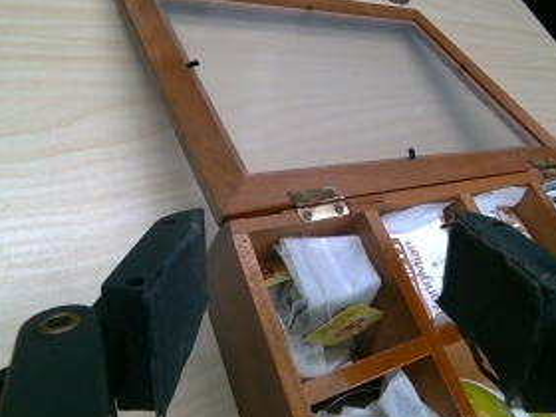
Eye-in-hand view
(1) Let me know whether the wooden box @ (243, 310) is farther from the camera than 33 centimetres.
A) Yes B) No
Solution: B
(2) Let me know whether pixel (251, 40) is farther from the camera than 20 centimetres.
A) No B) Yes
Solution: B
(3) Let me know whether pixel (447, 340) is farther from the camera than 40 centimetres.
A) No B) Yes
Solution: A
